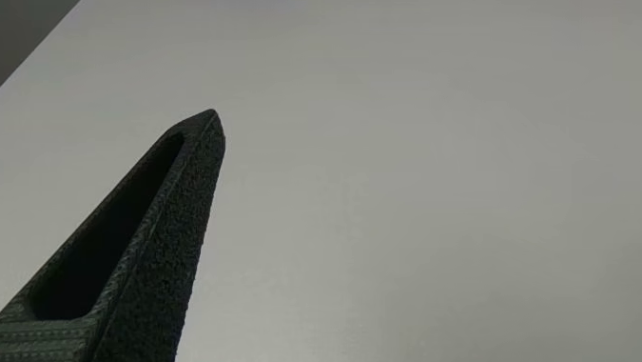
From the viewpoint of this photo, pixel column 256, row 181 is 0.316 meters away.
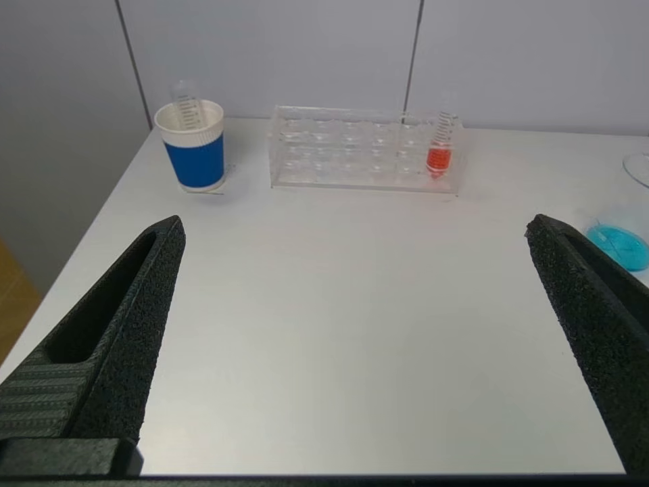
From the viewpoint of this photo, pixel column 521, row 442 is 0.333 meters away.
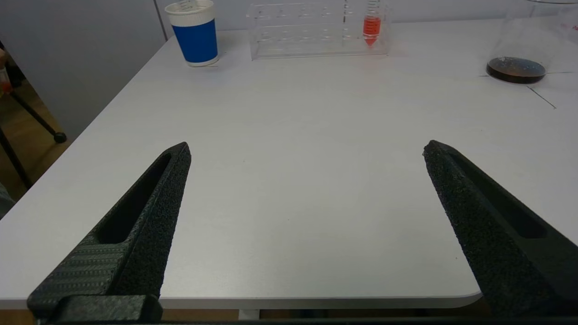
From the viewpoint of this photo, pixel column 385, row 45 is 0.508 meters away.
